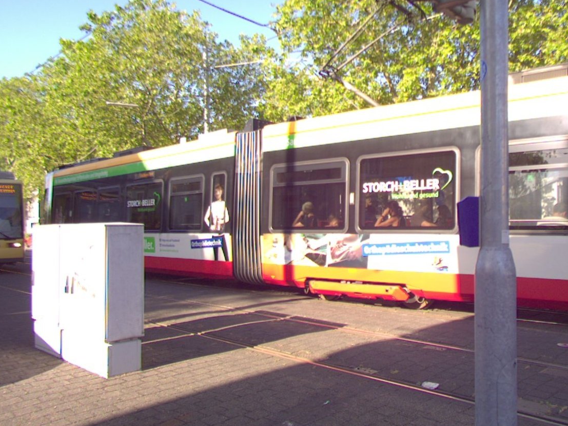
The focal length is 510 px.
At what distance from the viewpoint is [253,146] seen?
1029cm

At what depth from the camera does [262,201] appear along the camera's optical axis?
1007 cm

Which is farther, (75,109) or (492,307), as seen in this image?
(75,109)

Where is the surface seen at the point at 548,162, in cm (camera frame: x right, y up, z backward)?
(390, 73, -712)

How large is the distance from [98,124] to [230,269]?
2536 centimetres

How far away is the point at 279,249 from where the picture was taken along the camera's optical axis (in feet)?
32.0

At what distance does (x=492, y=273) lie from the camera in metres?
6.78

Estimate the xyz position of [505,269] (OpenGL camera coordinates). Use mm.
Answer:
(3035, -750, -6670)

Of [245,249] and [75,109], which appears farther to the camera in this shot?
[75,109]

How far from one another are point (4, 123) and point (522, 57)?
51.7 m

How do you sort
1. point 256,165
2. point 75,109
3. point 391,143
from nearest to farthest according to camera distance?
point 391,143
point 256,165
point 75,109

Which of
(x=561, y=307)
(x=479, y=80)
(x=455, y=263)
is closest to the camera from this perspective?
(x=479, y=80)

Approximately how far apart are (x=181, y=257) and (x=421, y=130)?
21.8 ft

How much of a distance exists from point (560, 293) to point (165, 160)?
9.47 metres

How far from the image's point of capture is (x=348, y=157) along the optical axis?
27.8ft

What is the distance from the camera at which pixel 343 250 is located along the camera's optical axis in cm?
853

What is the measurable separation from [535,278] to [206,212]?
10.8m

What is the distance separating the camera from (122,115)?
3334cm

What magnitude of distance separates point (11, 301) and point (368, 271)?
7119 mm

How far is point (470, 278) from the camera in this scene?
7.04 metres

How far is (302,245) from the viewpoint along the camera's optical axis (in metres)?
9.16

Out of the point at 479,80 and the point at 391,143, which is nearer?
the point at 479,80

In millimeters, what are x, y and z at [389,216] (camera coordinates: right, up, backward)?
(1672, -62, -7978)
